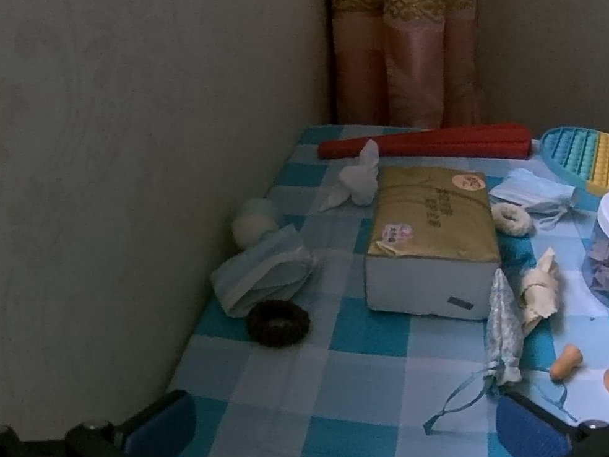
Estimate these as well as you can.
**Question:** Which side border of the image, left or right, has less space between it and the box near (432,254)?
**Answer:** Right

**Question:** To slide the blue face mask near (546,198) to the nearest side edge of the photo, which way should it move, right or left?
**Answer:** Right

